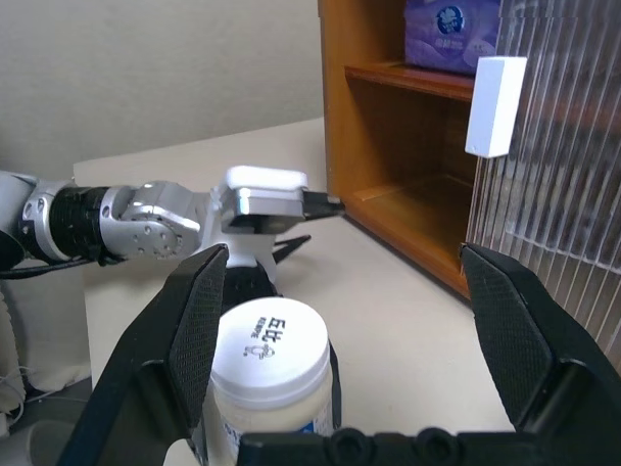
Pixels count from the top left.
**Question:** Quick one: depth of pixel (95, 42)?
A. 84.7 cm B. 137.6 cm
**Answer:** A. 84.7 cm

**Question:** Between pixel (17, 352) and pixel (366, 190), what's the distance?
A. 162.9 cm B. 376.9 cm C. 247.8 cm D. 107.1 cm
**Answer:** D. 107.1 cm

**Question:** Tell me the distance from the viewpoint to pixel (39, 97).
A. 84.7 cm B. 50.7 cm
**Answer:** A. 84.7 cm

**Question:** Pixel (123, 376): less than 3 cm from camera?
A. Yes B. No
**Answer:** B. No

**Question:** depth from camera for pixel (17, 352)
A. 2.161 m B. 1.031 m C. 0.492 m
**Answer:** B. 1.031 m

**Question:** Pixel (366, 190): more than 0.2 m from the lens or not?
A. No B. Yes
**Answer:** B. Yes

